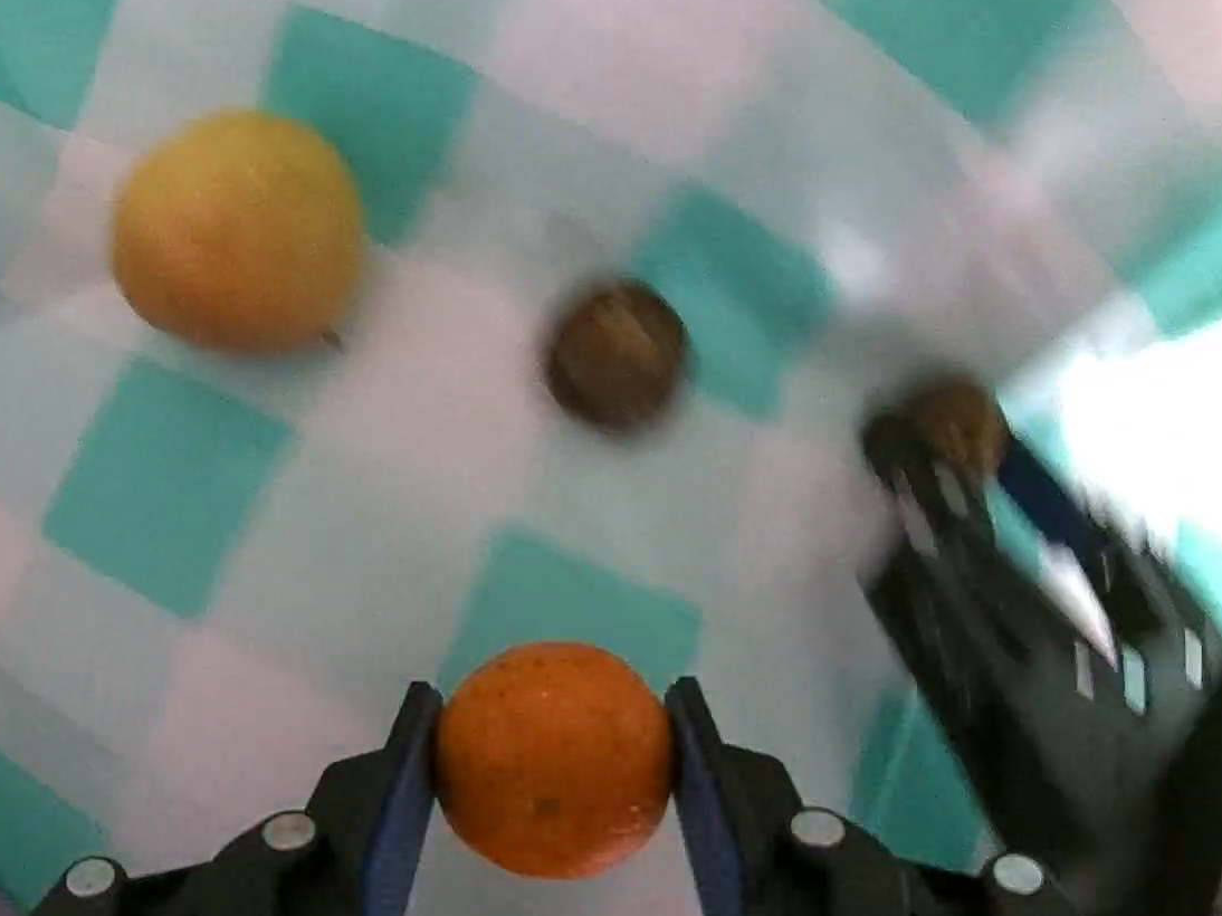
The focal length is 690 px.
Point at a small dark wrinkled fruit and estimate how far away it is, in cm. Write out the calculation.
Location: (618, 349)
Edges: (554, 328), (680, 381)
Size in pixels = sqrt((680 - 554)**2 + (381 - 328)**2) = 137 px
Real size ~ 3.4 cm
Distance from the camera = focal length * real size / size in pixels = 690 * 3.4 / 137 = 17.1 cm
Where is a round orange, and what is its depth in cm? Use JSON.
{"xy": [550, 742], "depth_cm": 9.9}
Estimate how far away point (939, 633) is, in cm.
14.2
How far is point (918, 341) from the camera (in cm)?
15.9
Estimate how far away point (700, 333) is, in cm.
17.0
